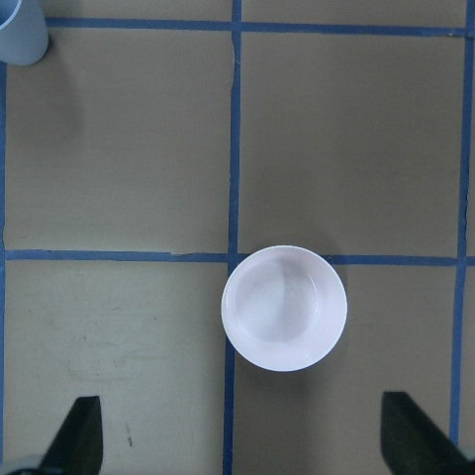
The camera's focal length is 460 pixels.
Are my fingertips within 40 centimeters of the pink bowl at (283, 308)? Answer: yes
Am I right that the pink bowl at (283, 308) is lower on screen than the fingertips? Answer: no
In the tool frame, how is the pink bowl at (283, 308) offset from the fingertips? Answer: 6.8 centimeters right / 4.8 centimeters down / 30.7 centimeters forward
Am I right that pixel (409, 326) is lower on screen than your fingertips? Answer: no
